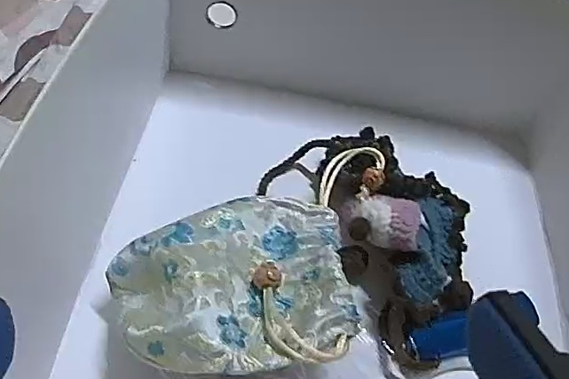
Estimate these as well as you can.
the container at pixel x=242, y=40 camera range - 32.6 centimetres.
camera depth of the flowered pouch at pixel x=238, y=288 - 20.7 centimetres.
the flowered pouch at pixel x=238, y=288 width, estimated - 9.0 centimetres.
